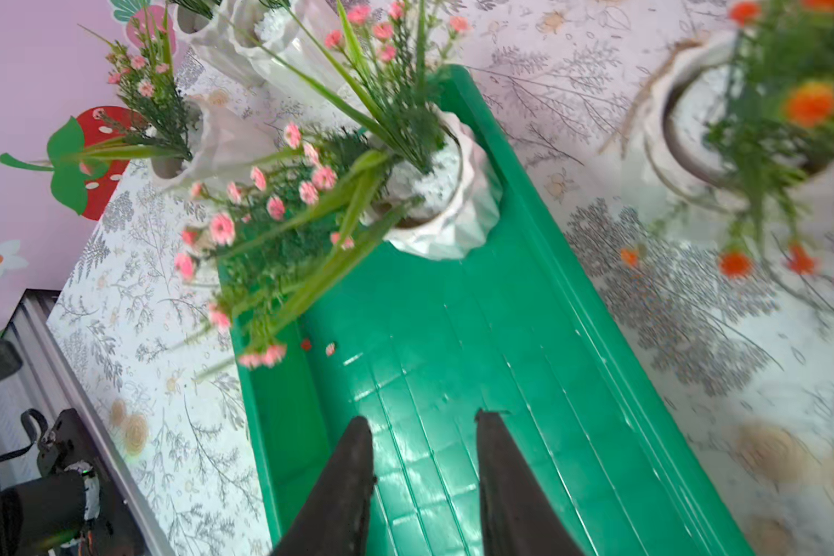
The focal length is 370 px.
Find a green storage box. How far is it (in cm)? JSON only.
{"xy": [492, 329], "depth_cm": 27.0}
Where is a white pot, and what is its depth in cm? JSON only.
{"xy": [203, 33], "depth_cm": 35.6}
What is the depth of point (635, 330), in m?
0.235
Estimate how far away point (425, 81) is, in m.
0.198
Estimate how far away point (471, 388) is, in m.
0.267
